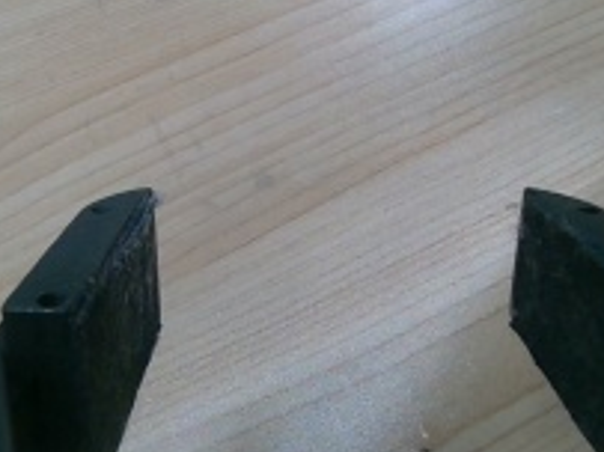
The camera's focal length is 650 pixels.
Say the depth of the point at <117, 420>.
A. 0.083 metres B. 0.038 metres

A

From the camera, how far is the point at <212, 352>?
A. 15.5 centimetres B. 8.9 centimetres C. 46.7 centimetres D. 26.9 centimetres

A

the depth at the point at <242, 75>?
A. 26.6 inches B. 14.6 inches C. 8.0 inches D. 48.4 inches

C

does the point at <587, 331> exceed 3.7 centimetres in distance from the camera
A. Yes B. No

A

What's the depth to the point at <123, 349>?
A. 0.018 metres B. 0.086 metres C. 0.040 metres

B

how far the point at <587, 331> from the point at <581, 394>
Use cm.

1.0 centimetres.

